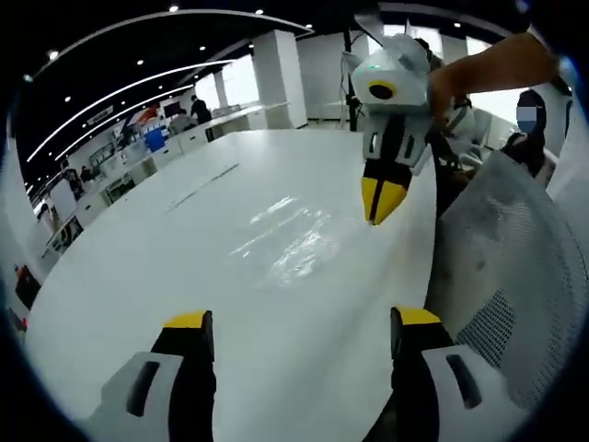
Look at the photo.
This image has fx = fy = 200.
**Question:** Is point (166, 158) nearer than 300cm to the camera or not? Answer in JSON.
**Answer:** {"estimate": true}

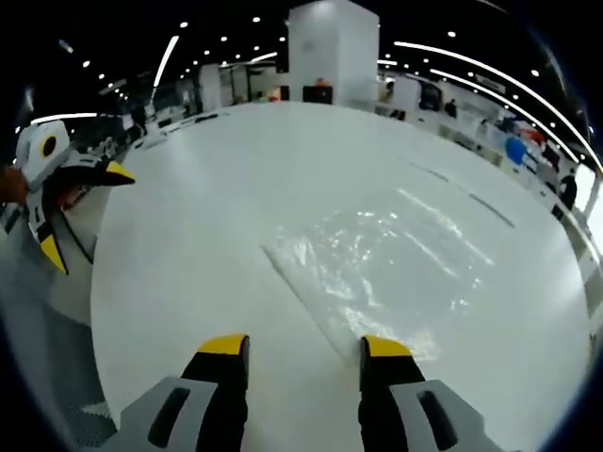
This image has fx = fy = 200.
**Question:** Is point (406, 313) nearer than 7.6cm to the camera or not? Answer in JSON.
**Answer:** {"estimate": false}

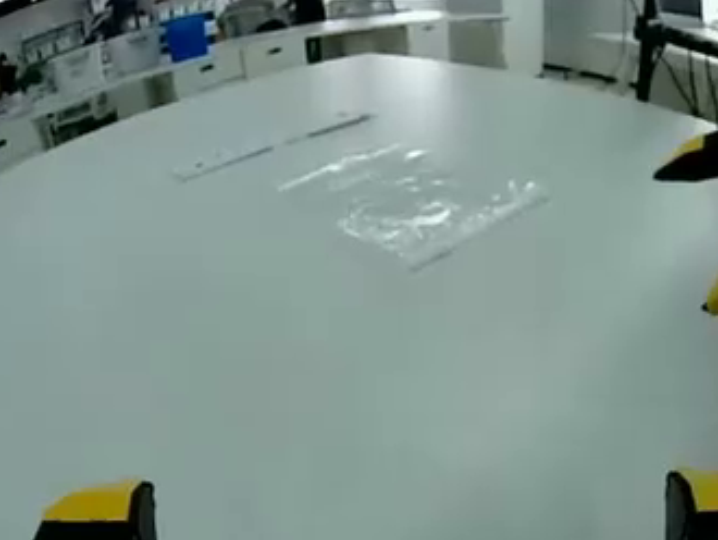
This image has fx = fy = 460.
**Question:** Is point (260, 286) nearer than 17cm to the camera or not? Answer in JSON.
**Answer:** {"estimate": false}

